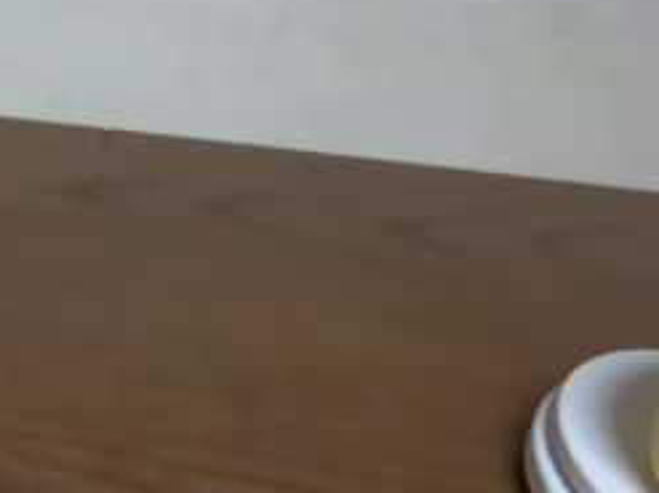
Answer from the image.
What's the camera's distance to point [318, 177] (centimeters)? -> It's about 59.2 centimeters away.
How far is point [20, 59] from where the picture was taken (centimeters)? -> It's roughly 56.4 centimeters from the lens.
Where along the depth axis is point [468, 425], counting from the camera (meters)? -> Maybe 0.399 meters.
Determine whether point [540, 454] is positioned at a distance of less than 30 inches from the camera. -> Yes
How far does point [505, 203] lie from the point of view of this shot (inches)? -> The depth is 24.1 inches.
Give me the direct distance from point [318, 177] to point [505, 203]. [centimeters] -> Best guess: 12.5 centimeters.
